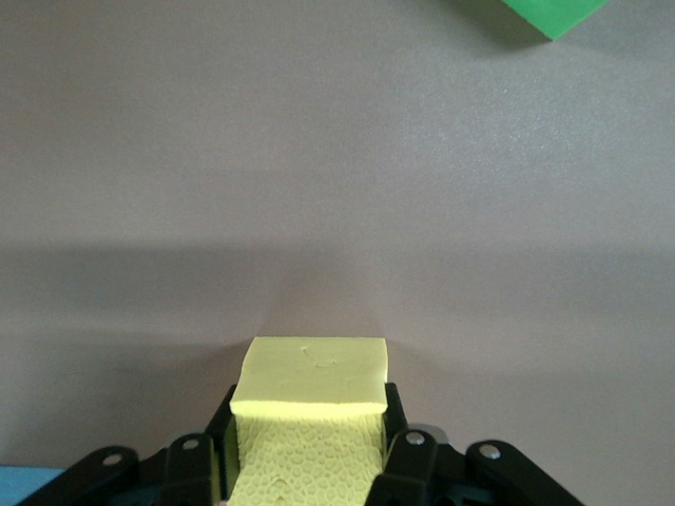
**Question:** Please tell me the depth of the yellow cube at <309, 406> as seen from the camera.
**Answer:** The yellow cube at <309, 406> sits about 127mm away.

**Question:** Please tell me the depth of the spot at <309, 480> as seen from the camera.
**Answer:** The spot at <309, 480> sits about 128mm away.

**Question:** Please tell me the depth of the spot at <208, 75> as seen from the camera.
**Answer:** The spot at <208, 75> sits about 172mm away.

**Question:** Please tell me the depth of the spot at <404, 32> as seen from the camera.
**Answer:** The spot at <404, 32> sits about 170mm away.

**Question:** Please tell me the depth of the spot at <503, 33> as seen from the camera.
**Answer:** The spot at <503, 33> sits about 171mm away.

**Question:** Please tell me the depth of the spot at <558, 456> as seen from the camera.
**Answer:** The spot at <558, 456> sits about 198mm away.

